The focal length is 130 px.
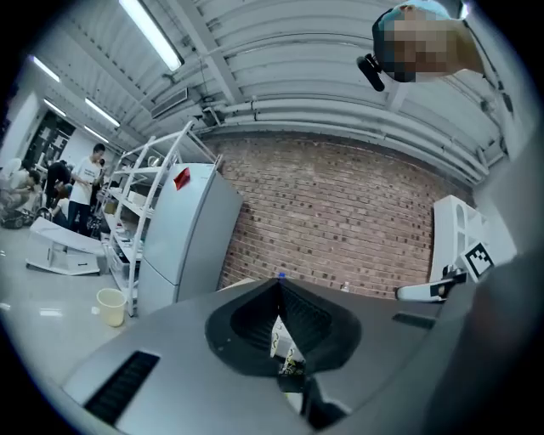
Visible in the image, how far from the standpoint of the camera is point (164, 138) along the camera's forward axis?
1044 mm

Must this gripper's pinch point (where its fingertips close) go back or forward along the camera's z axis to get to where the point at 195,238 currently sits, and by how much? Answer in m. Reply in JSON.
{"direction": "forward", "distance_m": 0.670}

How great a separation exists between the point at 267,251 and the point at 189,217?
2.379 ft

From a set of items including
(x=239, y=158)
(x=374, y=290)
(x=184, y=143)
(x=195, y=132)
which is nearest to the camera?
(x=374, y=290)

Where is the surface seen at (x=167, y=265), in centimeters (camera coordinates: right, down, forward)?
(-70.9, 32.2, 68.3)

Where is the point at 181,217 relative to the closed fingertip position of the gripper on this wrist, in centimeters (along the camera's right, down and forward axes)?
(-61.3, -5.5, 63.0)

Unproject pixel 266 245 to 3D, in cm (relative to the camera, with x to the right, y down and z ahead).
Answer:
(-6.5, 26.3, 119.0)

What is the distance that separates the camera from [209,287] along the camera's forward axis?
1014 mm

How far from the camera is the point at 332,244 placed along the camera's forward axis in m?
1.065

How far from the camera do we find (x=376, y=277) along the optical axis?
0.903m

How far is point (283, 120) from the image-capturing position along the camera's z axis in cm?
131.6

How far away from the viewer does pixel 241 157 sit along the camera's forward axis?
152.6 centimetres

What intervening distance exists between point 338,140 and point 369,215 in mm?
945

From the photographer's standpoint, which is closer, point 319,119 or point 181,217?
point 181,217

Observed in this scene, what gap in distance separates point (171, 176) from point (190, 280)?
33.27 inches

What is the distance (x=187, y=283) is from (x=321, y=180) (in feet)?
4.801

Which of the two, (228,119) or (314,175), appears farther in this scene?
(228,119)

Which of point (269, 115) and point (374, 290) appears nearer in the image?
point (374, 290)

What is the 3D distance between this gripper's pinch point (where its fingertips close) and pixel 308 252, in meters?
1.061

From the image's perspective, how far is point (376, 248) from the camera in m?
0.964

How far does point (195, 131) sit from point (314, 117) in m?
1.884

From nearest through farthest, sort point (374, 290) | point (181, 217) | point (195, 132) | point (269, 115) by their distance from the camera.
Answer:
1. point (181, 217)
2. point (374, 290)
3. point (269, 115)
4. point (195, 132)

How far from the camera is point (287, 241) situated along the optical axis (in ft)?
3.794

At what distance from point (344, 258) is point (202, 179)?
1.277 metres

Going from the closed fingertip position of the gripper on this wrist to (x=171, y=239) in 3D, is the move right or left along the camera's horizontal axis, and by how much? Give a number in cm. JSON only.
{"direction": "left", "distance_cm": 69.0}

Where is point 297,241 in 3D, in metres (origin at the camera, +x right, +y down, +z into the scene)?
(0.214, 0.222, 1.139)

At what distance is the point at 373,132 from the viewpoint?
108.4 cm
